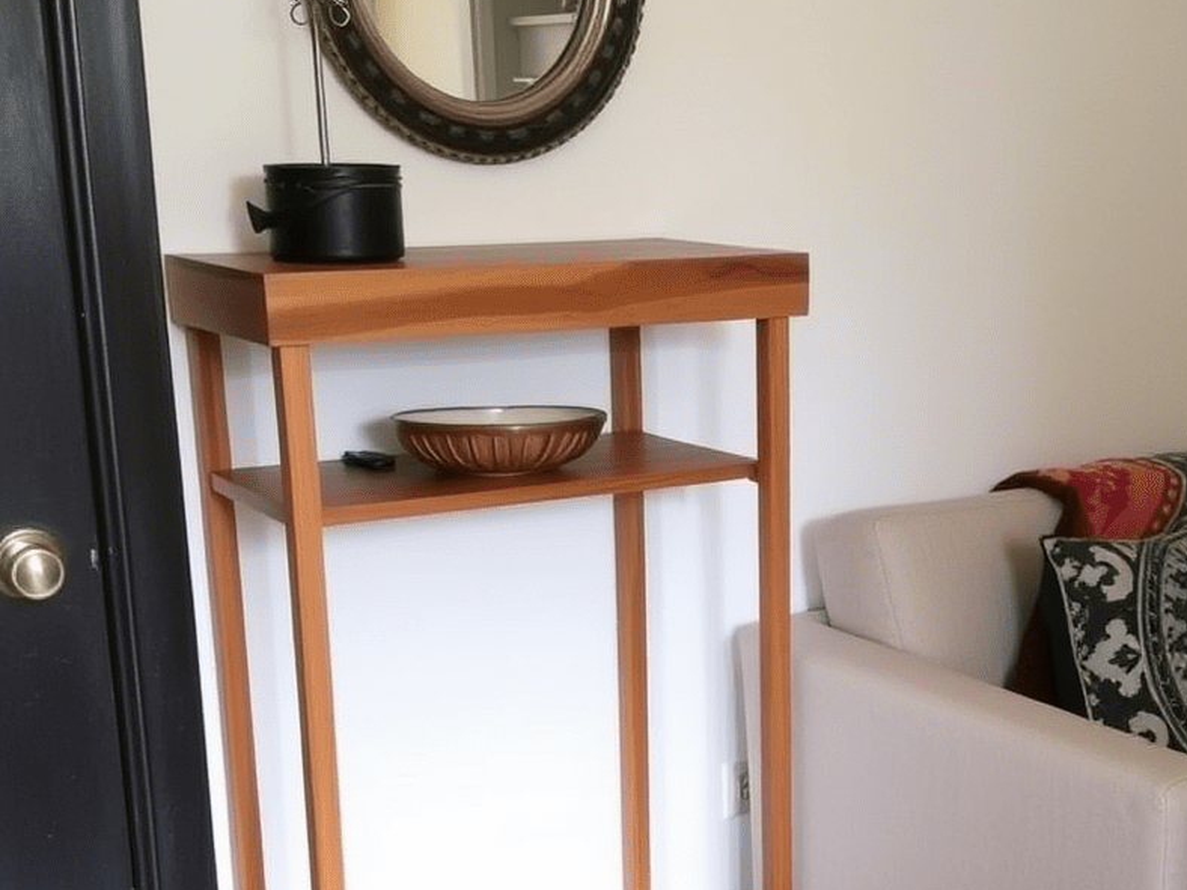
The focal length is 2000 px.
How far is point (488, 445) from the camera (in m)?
2.453
